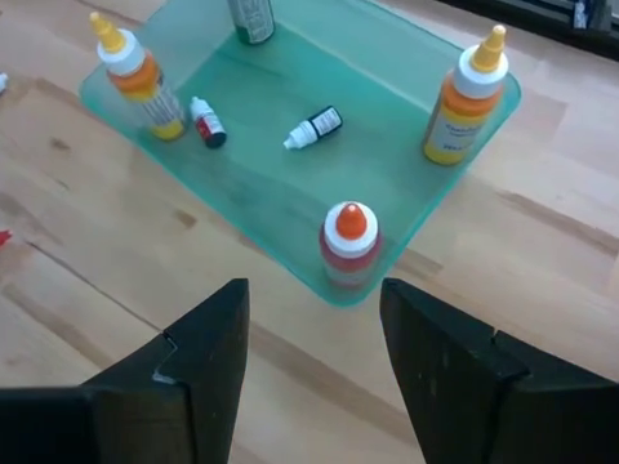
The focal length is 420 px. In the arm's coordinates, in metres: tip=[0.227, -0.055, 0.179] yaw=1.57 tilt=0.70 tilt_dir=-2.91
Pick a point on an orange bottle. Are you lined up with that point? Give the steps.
Orange bottle: at (473, 81)
Where the gripper would land if lowered vertically: (349, 343)
Offset right in the picture ≈ 0.078 m
Offset up in the picture ≈ 0.135 m
Picture right, in the arm's axes = (cos(yaw), sin(yaw)) = (cos(1.57), sin(1.57)) = (0.001, 1.000)
Picture up, in the arm's axes = (-sin(yaw), cos(yaw)) = (-1.000, 0.001)
Move = offset right × picture right + offset up × picture up = 0.078 × (0.001, 1.000) + 0.135 × (-1.000, 0.001) = (-0.135, 0.078) m
Goal = tip + move = (0.227, -0.055) + (-0.135, 0.078) = (0.092, 0.023) m
Length of the move = √((-0.135)² + 0.078²) = 0.156 m
Lined up (within 0.02 m)? 0.156 ≥ 0.02, so no
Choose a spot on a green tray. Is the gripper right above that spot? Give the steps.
Green tray: at (347, 57)
Where the gripper would land if lowered vertically: (349, 343)
Offset right in the picture ≈ 0.009 m
Offset up in the picture ≈ 0.239 m
Picture right, in the arm's axes = (cos(yaw), sin(yaw)) = (cos(1.57), sin(1.57)) = (0.001, 1.000)
Picture up, in the arm's axes = (-sin(yaw), cos(yaw)) = (-1.000, 0.001)
Move = offset right × picture right + offset up × picture up = 0.009 × (0.001, 1.000) + 0.239 × (-1.000, 0.001) = (-0.239, 0.009) m
Goal = tip + move = (0.227, -0.055) + (-0.239, 0.009) = (-0.012, -0.046) m
Length of the move = √((-0.239)² + 0.009²) = 0.239 m
Lined up (within 0.02 m)? 0.239 ≥ 0.02, so no
